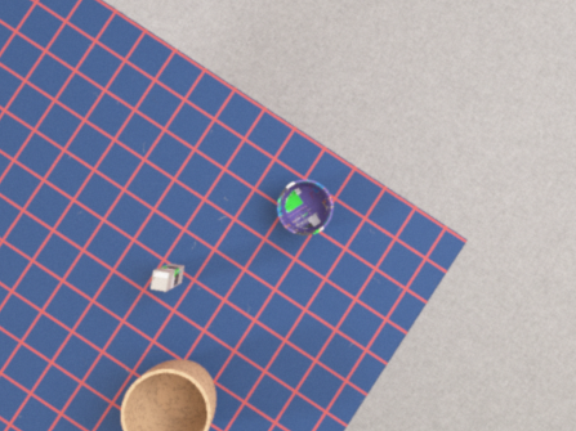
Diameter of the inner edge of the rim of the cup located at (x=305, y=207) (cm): 6
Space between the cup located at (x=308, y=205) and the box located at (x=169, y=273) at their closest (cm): 13
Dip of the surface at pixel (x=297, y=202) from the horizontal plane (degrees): 0
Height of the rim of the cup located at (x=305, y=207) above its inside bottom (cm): 4
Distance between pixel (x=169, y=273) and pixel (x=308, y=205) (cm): 18
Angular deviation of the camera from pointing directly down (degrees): 3
